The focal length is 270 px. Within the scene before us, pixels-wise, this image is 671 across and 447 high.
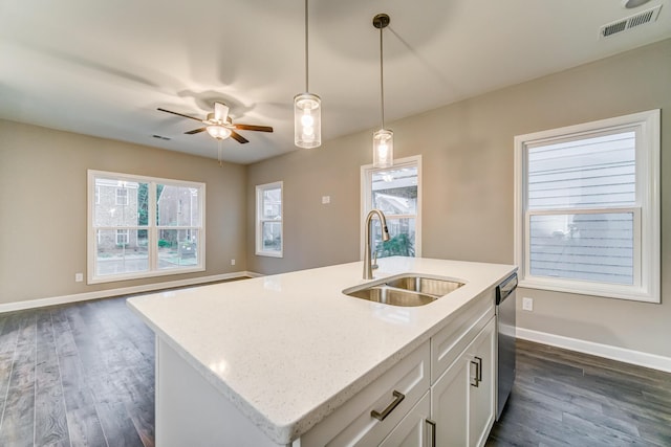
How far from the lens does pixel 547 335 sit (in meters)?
2.67

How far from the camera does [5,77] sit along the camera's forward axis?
264cm

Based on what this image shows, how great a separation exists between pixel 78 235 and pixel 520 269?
19.8 feet

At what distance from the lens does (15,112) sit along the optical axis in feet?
11.2

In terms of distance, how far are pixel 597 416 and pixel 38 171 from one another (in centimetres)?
656

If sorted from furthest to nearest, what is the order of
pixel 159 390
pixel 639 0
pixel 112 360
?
pixel 112 360 → pixel 639 0 → pixel 159 390

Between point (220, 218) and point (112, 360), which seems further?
point (220, 218)

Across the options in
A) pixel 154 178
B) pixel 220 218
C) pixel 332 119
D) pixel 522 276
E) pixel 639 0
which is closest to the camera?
pixel 639 0

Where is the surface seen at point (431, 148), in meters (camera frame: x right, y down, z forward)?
(1.22, -0.96, 3.46)

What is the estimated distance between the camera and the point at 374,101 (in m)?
3.23

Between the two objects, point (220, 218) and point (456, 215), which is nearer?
point (456, 215)

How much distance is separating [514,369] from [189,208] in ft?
18.7

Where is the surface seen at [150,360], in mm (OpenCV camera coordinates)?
(-1618, 1201, 2379)

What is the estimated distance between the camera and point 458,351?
110 centimetres

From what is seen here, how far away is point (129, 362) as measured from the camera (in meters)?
2.33

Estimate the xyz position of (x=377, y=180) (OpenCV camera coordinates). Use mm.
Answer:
(638, -646, 4090)

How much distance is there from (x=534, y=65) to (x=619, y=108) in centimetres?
79

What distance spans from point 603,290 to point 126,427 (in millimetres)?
3761

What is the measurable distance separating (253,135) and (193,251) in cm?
282

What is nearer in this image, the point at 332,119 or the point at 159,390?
the point at 159,390

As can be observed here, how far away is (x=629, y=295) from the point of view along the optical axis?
229 centimetres

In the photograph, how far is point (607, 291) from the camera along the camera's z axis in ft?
7.86

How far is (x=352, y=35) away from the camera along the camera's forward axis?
211cm
